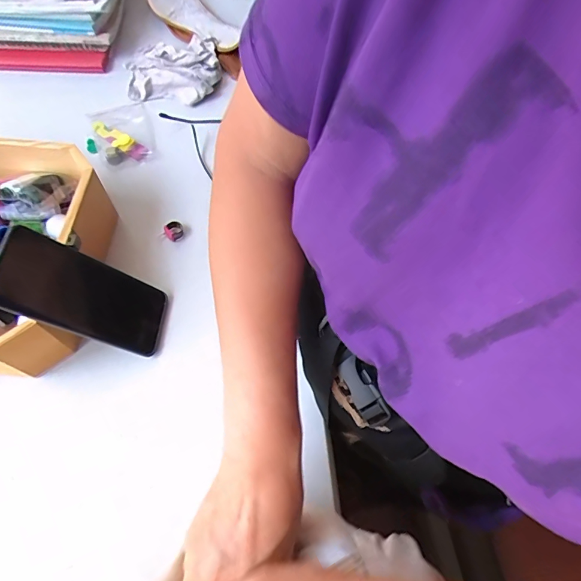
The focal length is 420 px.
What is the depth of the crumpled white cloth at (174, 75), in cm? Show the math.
Opposite edges: (127, 68), (222, 69)
Actual size: about 14.3 cm
Size in the image = sqrt((222 - 127)^2 + (69 - 68)^2) = 95 px
Distance = focal length * actual size / size in the image = 420 * 14.3 / 95 = 63.2 cm
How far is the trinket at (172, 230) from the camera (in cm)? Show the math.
Opposite edges: (174, 220), (174, 242)
Actual size: about 2.6 cm
Size in the image = 242 - 220 = 22 px
Distance = focal length * actual size / size in the image = 420 * 2.6 / 22 = 49.6 cm
